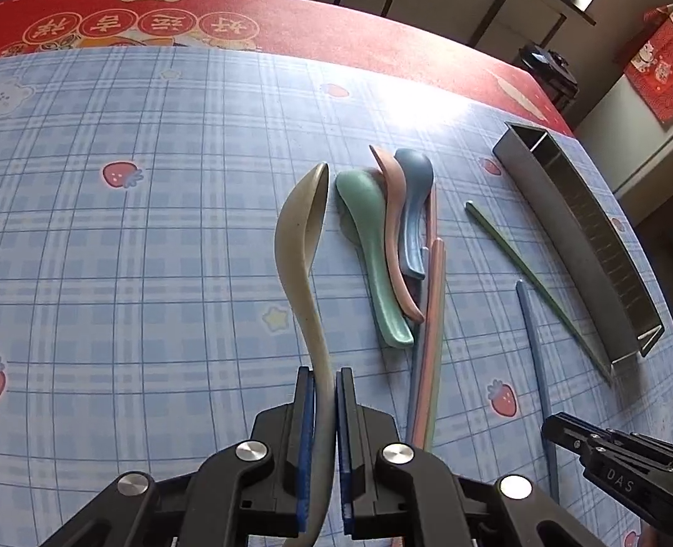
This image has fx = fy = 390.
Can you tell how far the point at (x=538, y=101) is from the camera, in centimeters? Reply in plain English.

The range from the camera to the point at (x=538, y=101) is 57.1 centimeters.

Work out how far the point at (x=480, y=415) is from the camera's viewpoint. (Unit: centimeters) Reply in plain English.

The distance between the lens and the point at (x=480, y=415) is 22.6 centimeters.

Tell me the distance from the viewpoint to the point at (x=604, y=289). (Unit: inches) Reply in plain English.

The camera sees the point at (x=604, y=289) at a depth of 11.8 inches.

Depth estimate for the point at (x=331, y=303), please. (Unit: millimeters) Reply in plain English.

The camera is separated from the point at (x=331, y=303) by 230 millimeters.

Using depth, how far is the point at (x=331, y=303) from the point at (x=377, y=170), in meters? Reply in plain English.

The vector from the point at (x=331, y=303) to the point at (x=377, y=170) has a length of 0.131 meters.

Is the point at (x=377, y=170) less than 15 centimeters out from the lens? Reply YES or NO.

NO

